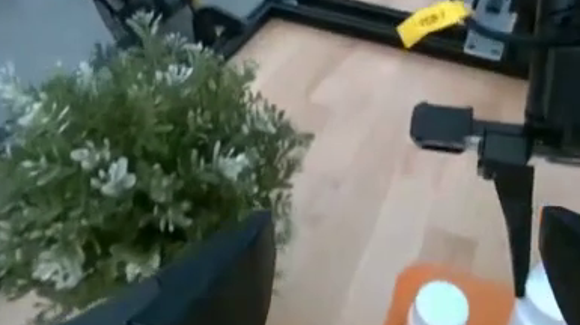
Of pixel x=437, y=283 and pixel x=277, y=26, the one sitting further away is pixel x=277, y=26.
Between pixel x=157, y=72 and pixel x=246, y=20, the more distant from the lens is pixel x=246, y=20.
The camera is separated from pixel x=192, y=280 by 76 millimetres.
